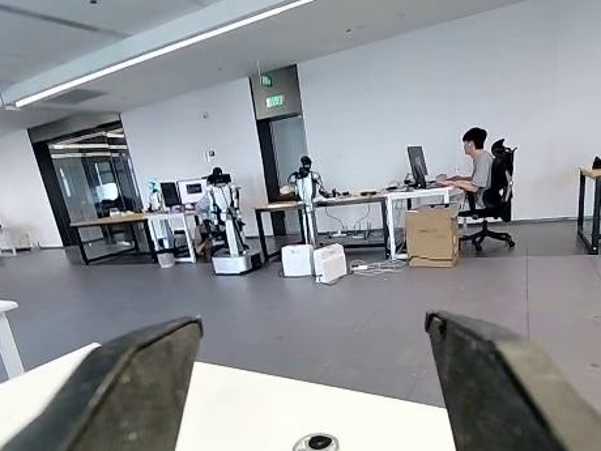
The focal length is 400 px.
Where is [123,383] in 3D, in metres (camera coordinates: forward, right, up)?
(0.065, -0.029, -0.026)

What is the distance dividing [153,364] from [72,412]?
1.7cm

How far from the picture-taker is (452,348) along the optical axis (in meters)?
0.079

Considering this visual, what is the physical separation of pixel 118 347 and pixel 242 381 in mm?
501

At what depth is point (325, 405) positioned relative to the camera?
1.443 ft

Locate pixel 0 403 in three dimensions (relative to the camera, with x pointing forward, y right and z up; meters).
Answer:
(0.597, -0.453, -0.269)

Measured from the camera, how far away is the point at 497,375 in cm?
6.1

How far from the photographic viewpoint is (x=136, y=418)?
0.218 ft

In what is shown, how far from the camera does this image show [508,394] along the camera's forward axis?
5.7cm

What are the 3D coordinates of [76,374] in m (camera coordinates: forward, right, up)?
(0.066, -0.037, -0.025)

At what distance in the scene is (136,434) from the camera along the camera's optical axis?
6.6 cm

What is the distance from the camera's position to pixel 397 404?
0.417m

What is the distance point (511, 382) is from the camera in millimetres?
58

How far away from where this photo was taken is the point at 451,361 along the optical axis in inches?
3.12
